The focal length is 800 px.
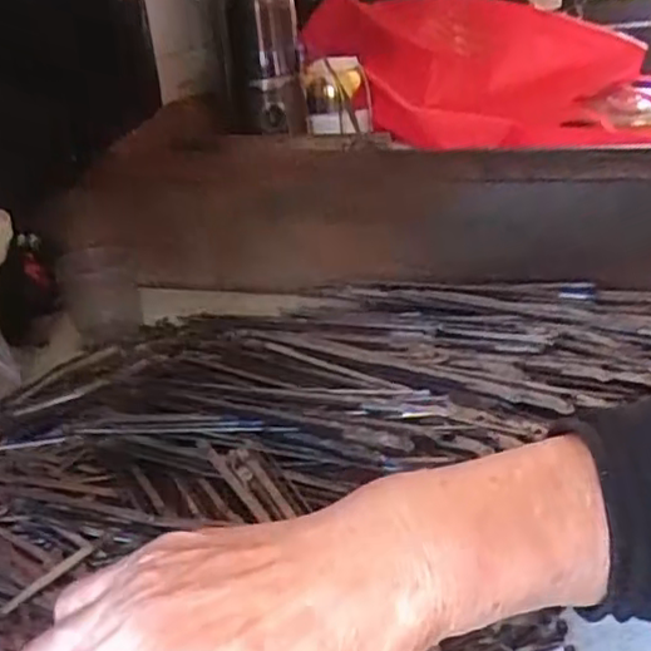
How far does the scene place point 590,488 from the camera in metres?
0.265

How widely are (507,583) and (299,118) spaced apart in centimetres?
51.2

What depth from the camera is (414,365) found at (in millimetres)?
452

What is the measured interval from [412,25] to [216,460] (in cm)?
58.4

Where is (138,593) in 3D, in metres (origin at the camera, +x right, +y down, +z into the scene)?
(-0.055, 0.078, 0.232)

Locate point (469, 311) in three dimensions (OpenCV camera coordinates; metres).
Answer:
(0.095, -0.009, 0.521)

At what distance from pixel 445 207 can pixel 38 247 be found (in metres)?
0.298

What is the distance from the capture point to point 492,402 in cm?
41.1

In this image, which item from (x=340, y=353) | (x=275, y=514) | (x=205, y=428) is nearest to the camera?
(x=275, y=514)

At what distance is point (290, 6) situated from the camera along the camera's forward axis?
62.4cm

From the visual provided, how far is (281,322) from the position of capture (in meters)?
0.525

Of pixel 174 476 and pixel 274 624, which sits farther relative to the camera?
pixel 174 476

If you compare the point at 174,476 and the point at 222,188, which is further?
the point at 222,188

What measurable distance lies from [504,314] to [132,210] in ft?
1.069

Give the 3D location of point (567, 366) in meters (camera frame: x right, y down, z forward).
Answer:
(0.134, 0.023, 0.439)

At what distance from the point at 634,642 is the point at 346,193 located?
39.6 cm

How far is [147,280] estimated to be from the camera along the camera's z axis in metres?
0.693

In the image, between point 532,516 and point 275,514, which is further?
point 275,514

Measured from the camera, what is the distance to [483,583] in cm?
24.3

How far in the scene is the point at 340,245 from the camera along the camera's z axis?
62.6 cm

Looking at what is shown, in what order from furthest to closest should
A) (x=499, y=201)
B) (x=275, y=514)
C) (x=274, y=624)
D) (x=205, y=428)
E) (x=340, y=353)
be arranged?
(x=499, y=201), (x=340, y=353), (x=205, y=428), (x=275, y=514), (x=274, y=624)

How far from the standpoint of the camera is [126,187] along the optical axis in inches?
25.92

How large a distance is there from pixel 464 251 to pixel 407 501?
0.360 metres
